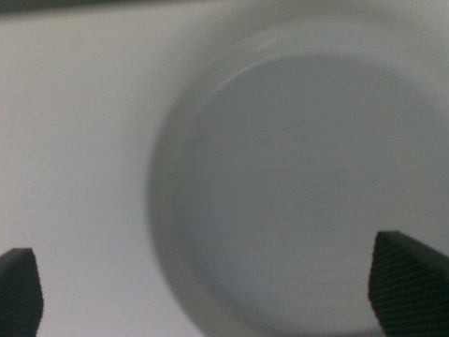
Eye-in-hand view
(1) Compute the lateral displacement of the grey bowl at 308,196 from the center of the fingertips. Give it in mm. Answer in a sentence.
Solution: Centering the tool tip on the grey bowl at 308,196 calls for a sideways translation of 59 millimeters right.
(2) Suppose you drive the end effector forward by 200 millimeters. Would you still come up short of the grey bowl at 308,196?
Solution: no
